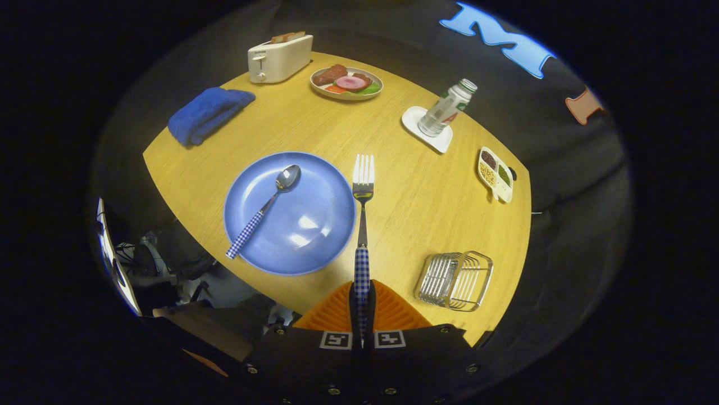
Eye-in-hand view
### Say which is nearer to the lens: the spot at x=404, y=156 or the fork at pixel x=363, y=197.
fork at pixel x=363, y=197

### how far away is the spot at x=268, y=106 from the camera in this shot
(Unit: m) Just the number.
0.335

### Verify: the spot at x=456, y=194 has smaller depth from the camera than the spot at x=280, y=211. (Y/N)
N

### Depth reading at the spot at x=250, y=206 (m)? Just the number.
0.259

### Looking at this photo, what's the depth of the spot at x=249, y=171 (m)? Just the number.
0.255

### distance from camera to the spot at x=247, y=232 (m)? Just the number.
0.231

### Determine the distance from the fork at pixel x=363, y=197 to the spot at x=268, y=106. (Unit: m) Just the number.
0.386

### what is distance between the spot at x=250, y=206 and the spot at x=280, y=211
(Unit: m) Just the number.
0.052

